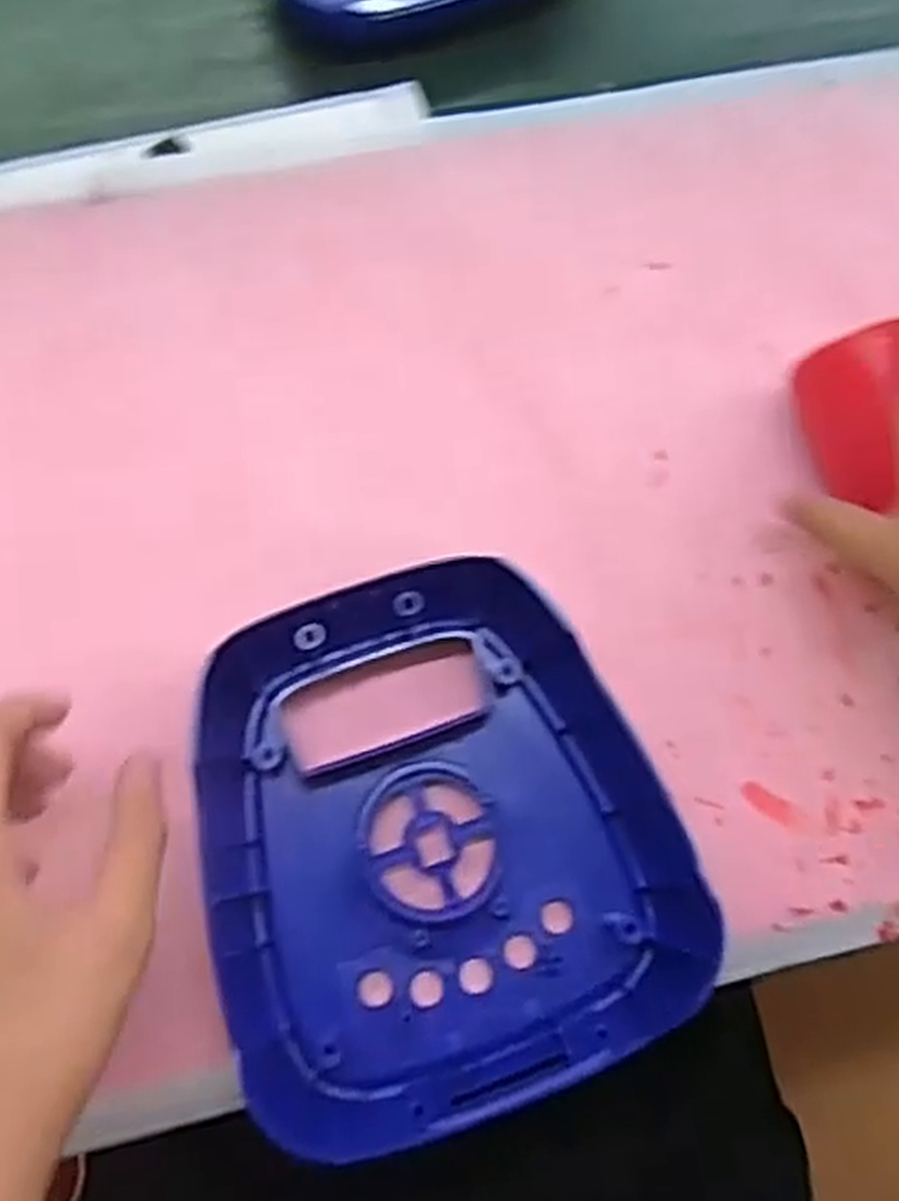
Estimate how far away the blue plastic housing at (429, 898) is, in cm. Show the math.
Endpoints: (317, 599), (521, 1106)
True span ≈ 20.1 cm
Apparent span = √((521 − 317)² + (1106 − 599)²) = 547 px
Focal length ≈ 1070 px
Depth = focal length × true span / apparent span = 1070 × 20.1 / 547 = 39.3 cm
